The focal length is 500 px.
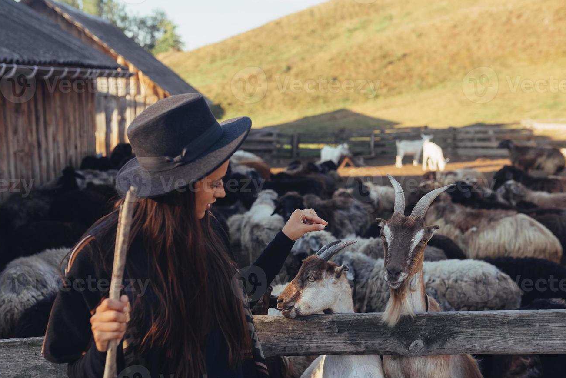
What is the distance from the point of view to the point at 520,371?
423cm

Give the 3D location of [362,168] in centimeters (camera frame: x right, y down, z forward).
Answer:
(310, -80, 1938)

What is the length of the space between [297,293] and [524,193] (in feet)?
30.3

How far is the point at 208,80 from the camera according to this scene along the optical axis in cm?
4923

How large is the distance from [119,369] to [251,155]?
17.4m

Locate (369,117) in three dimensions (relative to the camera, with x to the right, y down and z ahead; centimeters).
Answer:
(637, -524, 3685)

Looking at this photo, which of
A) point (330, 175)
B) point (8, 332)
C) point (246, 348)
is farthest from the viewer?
point (330, 175)

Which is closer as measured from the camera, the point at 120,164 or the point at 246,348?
the point at 246,348

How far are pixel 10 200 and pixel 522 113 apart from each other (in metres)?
32.7

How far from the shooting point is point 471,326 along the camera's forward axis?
9.09ft

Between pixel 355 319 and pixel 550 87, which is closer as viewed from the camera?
pixel 355 319

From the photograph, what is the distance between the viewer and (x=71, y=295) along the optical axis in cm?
180

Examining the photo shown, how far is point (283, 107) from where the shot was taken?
43141 millimetres

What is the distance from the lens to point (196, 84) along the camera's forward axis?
48651 mm

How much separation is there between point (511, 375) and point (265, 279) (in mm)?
2907

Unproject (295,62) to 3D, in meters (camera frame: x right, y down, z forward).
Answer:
(1.25, -12.40, 48.88)

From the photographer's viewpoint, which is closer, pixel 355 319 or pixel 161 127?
pixel 161 127

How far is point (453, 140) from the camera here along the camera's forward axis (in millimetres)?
24879

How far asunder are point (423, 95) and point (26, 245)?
126 feet

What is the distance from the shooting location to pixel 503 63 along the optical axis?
43388 millimetres

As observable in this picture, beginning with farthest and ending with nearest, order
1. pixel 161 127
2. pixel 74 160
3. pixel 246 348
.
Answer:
pixel 74 160
pixel 246 348
pixel 161 127

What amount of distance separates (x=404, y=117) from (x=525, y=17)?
2151cm

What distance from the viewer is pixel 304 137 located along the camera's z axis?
26410 mm
